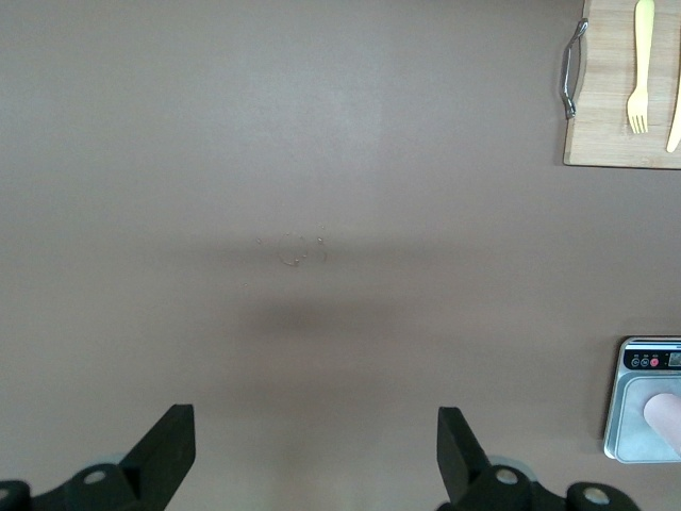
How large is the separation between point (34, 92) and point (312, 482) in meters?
0.663

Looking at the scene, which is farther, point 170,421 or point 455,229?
point 455,229

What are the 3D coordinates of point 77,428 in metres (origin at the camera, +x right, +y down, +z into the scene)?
(-0.396, 0.250, 0.606)

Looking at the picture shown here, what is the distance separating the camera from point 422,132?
0.537 metres

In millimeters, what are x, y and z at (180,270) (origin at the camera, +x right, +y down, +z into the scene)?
(-223, 15, 561)

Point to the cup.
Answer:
(666, 418)

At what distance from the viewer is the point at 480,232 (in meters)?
0.569

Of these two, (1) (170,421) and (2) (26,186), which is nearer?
(1) (170,421)

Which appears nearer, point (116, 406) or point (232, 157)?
point (232, 157)

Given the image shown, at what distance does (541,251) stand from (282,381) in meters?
0.415

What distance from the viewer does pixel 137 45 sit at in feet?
1.634

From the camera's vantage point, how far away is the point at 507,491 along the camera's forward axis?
0.098 m

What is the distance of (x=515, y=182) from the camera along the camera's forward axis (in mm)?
556

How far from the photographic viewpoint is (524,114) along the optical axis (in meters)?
0.537

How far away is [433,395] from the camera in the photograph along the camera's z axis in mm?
620

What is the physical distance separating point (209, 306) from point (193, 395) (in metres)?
0.141

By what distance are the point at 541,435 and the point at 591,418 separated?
0.082 metres

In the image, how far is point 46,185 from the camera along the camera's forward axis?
52.9 cm
